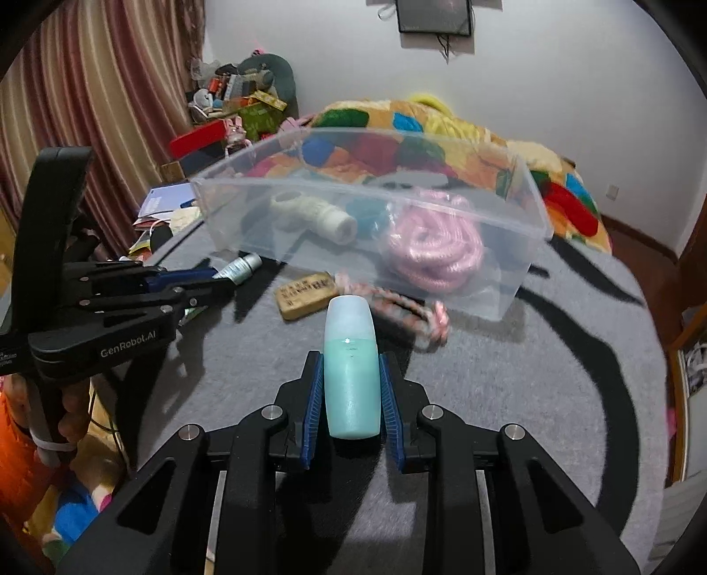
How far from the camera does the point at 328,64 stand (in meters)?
1.281

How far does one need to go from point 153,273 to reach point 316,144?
0.230 m

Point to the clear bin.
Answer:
(493,269)

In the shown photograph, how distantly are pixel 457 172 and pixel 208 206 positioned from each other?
237 millimetres

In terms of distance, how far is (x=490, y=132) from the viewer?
64.0 cm

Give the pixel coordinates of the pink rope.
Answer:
(431,248)

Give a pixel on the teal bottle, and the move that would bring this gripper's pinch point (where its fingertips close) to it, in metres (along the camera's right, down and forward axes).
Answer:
(351, 372), offset (0.001, -0.004, -0.018)

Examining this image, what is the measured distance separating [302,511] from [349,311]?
3.96 inches

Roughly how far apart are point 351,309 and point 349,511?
97mm

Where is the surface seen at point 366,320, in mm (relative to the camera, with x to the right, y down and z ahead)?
(10, 13, 133)

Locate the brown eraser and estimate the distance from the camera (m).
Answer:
(305,294), 0.176 m

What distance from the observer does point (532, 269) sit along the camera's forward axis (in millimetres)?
189

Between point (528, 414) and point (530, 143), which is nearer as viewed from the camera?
point (528, 414)

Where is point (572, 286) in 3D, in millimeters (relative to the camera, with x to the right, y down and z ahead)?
(191, -6, 171)

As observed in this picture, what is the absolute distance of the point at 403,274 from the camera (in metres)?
0.169

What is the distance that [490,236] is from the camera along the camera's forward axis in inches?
4.85

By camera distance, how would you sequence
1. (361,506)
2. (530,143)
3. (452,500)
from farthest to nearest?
(530,143) → (361,506) → (452,500)

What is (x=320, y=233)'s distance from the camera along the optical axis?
0.175 metres

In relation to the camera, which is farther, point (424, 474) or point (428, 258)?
point (428, 258)

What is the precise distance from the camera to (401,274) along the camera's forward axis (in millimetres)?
169

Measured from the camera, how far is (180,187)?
792mm
